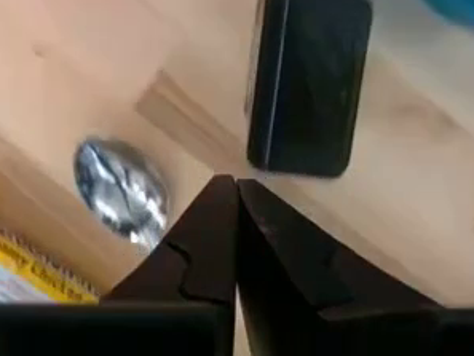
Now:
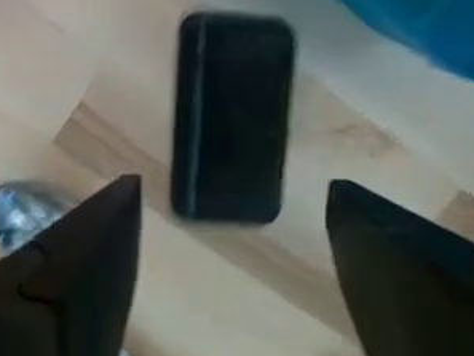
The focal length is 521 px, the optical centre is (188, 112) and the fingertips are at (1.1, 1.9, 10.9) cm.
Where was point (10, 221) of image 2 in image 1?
[94, 173]
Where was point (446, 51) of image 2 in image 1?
out of view
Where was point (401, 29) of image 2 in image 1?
[473, 11]
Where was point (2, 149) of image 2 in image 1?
[87, 110]
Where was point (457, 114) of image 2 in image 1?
out of view
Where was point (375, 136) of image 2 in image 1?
[437, 117]
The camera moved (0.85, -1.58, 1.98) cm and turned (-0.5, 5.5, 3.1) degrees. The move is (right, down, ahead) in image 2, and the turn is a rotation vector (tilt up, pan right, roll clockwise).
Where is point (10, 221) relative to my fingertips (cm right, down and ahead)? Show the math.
In image 1: (94, 173)
Lens distortion: small
Corrected for the turn = (94, 173) rotated by (0.5, -5.5, -3.1) degrees = (45, 176)
Parallax in y = 176 - 221 = -45 px
Pixels from centre = 176 - 112 = 64 px
Depth = (focal length × move down - pixels from centre × move ahead) / parallax = (521 × (-1.58) - 64 × 1.98) / (-45) = (-823.18 - 126.72) / (-45) = -949.9 / (-45) = 21.1 cm
Right of the camera = (x - centre x) × depth / focal length = (10 - 188) × 21.1 / 521 = -7.2 cm
Down from the camera = (y - centre y) × depth / focal length = (221 - 112) × 21.1 / 521 = 4.4 cm
Offset = (right, down, depth) - fingertips = (-7.2, 4.4, 21.1) - (1.1, 1.9, 10.9) = (-8.3, 2.5, 10.2) cm
Would closing now pinch that exact spot? no
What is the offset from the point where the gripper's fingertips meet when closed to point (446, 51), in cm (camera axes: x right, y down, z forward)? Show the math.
In image 1: out of view, so can't triangulate
Depth by eye ≈ 15.8 cm
Right of the camera = (x - centre x) × depth / focal length = (446 - 188) × 15.8 / 521 = 7.8 cm
Down from the camera = (y - centre y) × depth / focal length = (51 - 112) × 15.8 / 521 = -1.8 cm
Offset = (right, down, depth) - fingertips = (7.8, -1.8, 15.8) - (1.1, 1.9, 10.9) = (6.7, -3.7, 4.9) cm
Would closing now pinch that exact spot? no
